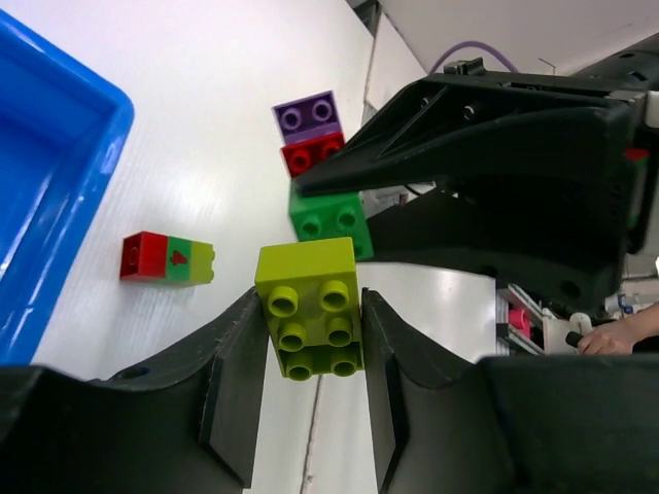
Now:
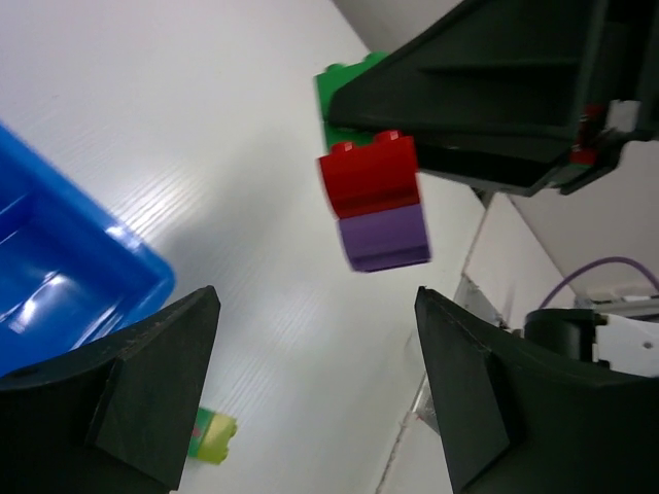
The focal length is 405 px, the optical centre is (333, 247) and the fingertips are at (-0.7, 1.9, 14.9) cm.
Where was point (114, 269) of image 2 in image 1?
[55, 111]
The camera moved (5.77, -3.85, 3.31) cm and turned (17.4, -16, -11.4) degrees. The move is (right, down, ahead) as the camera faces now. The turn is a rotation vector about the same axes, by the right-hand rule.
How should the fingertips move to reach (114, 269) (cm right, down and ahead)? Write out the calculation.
Match in image 1: (55, 111)
Lens distortion: small
With the camera's turn undone = (55, 111) rotated by (-17.4, 16, 11.4) degrees = (223, 215)
Disparity in x = 223 - 114 = 109 px
Pixels from centre = 223 - 333 = -110 px
Depth = (focal length × move right - pixels from centre × move ahead) / disparity = (405 × 5.77 - (-110) × 3.31) / 109 = (2336.85 - (-364.1)) / 109 = 2700.95 / 109 = 24.8 cm
Right of the camera = (x - centre x) × depth / focal length = (114 - 333) × 24.8 / 405 = -13.4 cm
Down from the camera = (y - centre y) × depth / focal length = (269 - 247) × 24.8 / 405 = 1.3 cm
From the fingertips = (right, down, depth) - fingertips = (-13.4, 1.3, 24.8) - (-0.7, 1.9, 14.9) = (-12.7, -0.6, 9.9) cm
Would closing now pinch that exact spot? no
